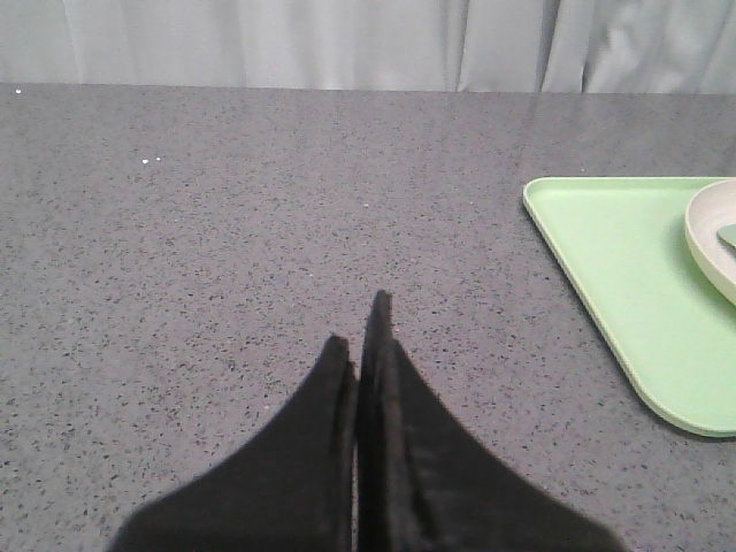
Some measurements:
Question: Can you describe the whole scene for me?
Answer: A speckled grey surface fills most of the view, with a pale curtain-like backdrop behind it. On the right is a light green board with a pale pink dish on it, partly cut off by the edge of the photo. The dark, blurry jaws of a gripper reach in from the bottom.

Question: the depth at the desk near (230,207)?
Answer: 18.6 inches

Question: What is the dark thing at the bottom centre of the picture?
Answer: The gripper's jaws

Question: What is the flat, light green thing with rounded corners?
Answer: It looks like a cutting board or a shallow tray.

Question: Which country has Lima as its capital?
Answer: Peru

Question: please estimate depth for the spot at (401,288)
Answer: 15.8 inches

